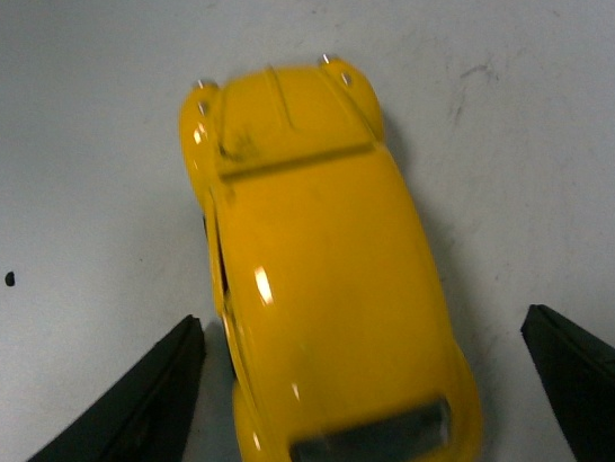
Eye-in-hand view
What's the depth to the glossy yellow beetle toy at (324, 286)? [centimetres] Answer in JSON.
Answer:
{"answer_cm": 8.0}
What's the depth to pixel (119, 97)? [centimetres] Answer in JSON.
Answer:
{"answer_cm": 12.2}
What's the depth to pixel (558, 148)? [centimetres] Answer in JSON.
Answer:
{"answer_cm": 13.2}
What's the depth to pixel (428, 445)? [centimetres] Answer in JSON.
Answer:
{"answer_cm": 7.7}
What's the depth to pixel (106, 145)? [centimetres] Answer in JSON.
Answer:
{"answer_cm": 11.7}
